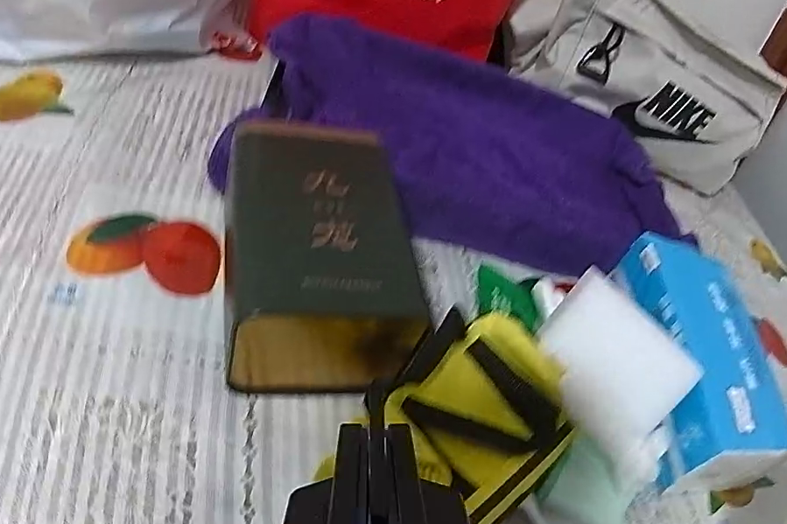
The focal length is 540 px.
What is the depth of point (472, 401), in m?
0.23
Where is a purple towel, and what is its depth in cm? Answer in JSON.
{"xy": [502, 167], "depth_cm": 40.2}
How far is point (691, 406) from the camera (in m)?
0.25
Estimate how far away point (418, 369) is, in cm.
21.8
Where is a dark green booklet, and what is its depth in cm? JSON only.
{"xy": [327, 305], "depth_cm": 19.6}
